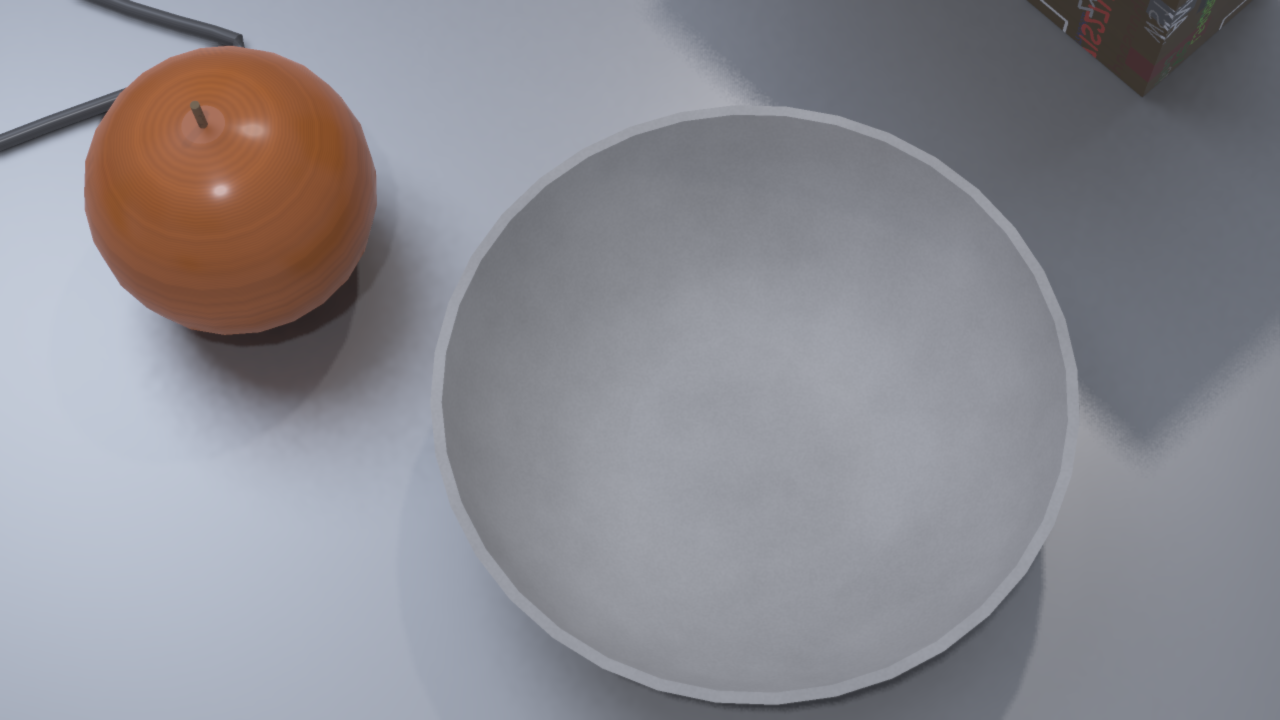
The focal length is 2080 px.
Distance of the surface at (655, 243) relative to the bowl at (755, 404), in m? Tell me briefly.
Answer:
I'd say 0.05 meters.
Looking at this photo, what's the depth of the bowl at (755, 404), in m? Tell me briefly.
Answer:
Around 0.59 meters.
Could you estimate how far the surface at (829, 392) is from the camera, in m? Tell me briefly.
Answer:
0.59 meters.
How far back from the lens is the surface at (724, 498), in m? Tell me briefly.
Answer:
About 0.58 meters.
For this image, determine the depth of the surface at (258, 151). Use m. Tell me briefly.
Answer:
It's roughly 0.55 meters from the lens.
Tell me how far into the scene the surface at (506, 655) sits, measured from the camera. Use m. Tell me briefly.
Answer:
The camera is 0.57 meters from the surface at (506, 655).
